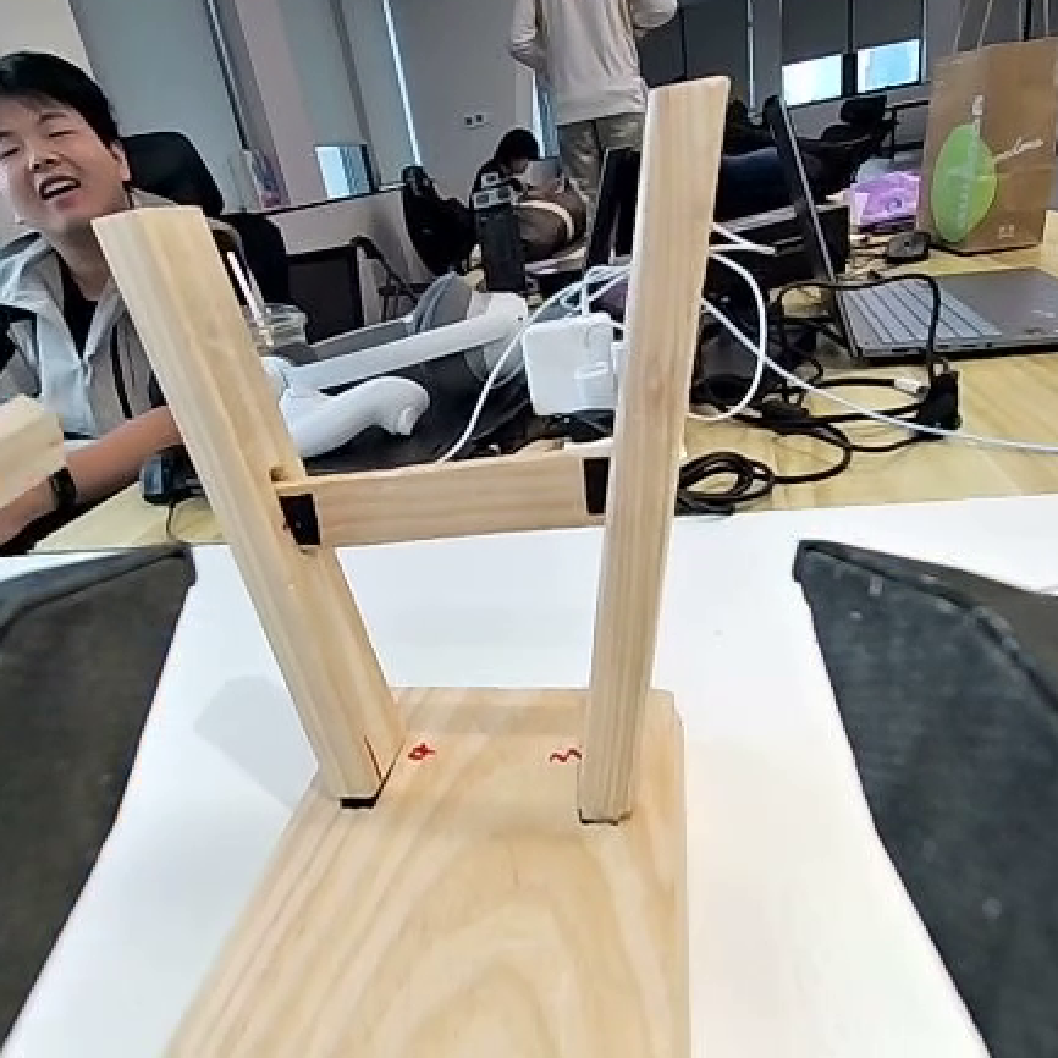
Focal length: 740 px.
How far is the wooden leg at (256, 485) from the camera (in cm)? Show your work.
Physical span: about 20.9 cm
Opposite edges: (144, 211), (380, 788)
Span in pixels = sqrt((380 - 144)^2 + (788 - 211)^2) = 623 px
Depth = focal length * physical span / span in pixels = 740 * 20.9 / 623 = 24.8 cm
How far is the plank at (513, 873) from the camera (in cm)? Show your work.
Physical span: about 13.6 cm
Opposite edges: (267, 873), (682, 873)
Span in pixels = 682 - 267 = 415 px
Depth = focal length * physical span / span in pixels = 740 * 13.6 / 415 = 24.3 cm
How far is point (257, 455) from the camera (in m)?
0.249
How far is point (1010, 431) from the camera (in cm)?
52.4
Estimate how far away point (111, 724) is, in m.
0.078
